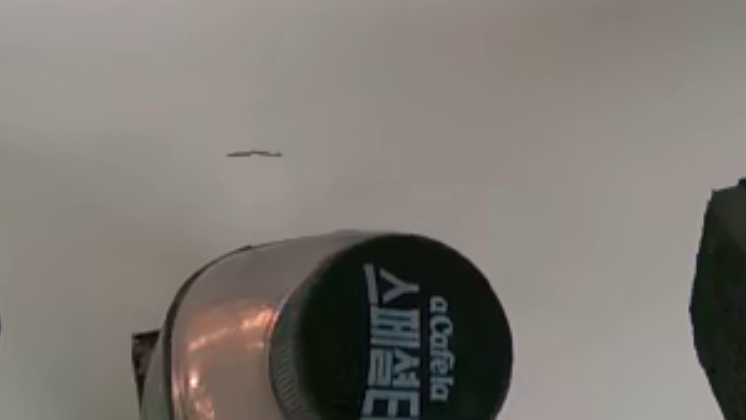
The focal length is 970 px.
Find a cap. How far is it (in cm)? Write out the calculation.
Pixel: (391, 361)
Edges: (283, 409), (499, 301)
Span in the image = sqrt((499 - 283)**2 + (409 - 301)**2) = 241 px
Physical span ~ 3.9 cm
Distance from the camera = focal length * physical span / span in the image = 970 * 3.9 / 241 = 15.7 cm
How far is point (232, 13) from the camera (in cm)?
35.8
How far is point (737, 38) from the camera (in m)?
0.433
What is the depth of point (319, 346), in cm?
14.9
